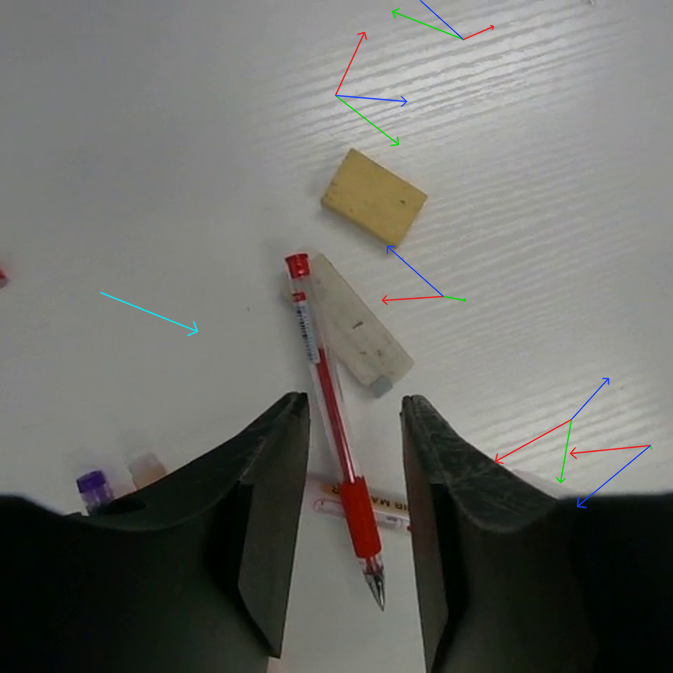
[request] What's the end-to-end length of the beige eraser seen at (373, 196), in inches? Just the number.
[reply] 1.3
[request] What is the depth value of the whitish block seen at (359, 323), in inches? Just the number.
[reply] 7.8
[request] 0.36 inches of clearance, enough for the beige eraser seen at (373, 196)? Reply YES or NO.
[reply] NO
